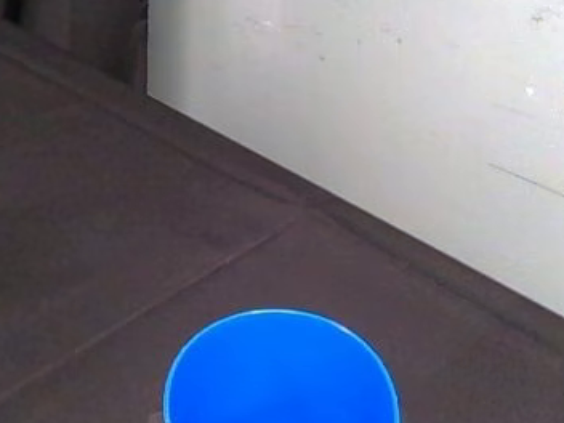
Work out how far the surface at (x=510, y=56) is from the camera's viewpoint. 64.7 centimetres.
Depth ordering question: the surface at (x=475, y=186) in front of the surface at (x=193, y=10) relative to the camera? Yes.
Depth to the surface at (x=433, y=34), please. 69.2 centimetres.
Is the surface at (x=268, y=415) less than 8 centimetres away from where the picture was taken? No.
